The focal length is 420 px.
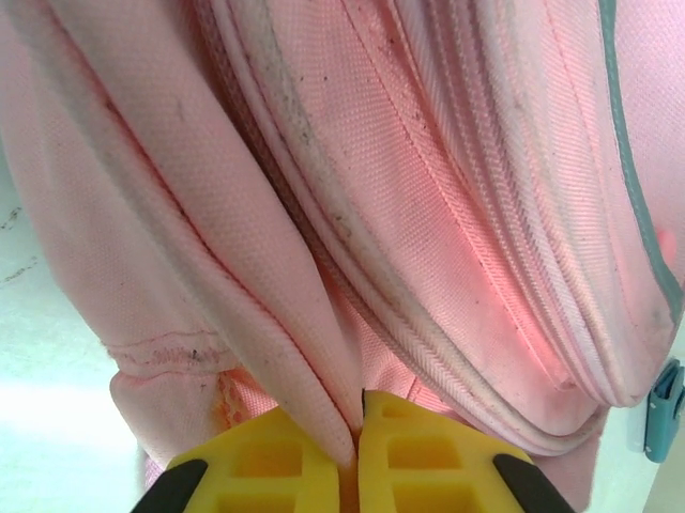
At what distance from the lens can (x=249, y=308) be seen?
2.64 inches

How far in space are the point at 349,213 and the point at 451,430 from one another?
42mm

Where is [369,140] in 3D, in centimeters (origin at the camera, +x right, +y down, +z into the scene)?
(0.5, -2.2, 8.1)

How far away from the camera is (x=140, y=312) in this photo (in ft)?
0.329

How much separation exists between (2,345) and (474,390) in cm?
13.5

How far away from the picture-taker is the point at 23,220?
11.8cm

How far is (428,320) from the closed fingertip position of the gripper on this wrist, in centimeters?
2.7

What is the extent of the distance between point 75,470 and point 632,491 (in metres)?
0.632

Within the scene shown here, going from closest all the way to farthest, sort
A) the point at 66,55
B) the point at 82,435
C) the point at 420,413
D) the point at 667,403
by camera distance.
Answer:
the point at 66,55, the point at 420,413, the point at 82,435, the point at 667,403

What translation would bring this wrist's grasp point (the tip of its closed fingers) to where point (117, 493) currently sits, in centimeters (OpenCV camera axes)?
(-8.3, 5.1, 5.6)

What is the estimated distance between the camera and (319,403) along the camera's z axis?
0.231ft

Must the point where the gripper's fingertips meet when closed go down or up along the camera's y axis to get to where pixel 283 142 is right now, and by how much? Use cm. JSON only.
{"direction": "up", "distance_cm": 5.4}

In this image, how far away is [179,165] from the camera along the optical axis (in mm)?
61

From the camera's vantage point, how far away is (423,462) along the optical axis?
0.234ft

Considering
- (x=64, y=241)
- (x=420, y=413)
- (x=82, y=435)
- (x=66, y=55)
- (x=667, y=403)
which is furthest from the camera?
(x=667, y=403)

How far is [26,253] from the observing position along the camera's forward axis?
0.120m

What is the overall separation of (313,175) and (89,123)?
1.37 inches

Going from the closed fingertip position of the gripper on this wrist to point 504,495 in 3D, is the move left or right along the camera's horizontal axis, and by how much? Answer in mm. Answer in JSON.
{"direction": "right", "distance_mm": 19}

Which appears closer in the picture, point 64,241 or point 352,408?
point 352,408

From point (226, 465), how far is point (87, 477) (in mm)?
116

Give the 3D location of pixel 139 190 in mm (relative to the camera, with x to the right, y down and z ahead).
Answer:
(-30, -10, 63)

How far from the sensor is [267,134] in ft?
0.232

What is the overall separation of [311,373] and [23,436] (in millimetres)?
116

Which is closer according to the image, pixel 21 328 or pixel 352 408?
pixel 352 408

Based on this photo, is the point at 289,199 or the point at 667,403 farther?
the point at 667,403

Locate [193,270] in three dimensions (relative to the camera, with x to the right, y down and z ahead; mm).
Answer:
(-23, 2, 65)

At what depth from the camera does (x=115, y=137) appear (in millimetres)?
61
